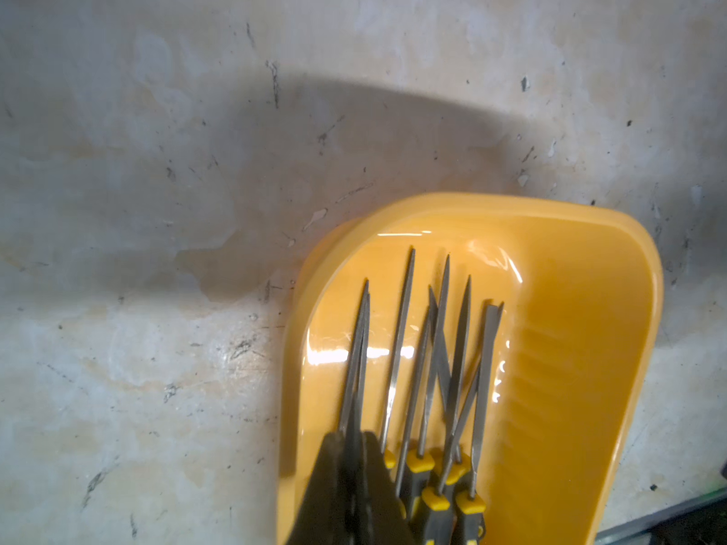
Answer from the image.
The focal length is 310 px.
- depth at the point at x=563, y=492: 17.0 cm
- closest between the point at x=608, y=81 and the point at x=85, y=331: The point at x=85, y=331
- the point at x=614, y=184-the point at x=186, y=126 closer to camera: The point at x=186, y=126
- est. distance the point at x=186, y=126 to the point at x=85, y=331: 9.3 cm
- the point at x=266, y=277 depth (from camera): 14.7 cm
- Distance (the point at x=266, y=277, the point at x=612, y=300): 16.6 cm
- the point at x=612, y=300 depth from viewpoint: 14.7 cm
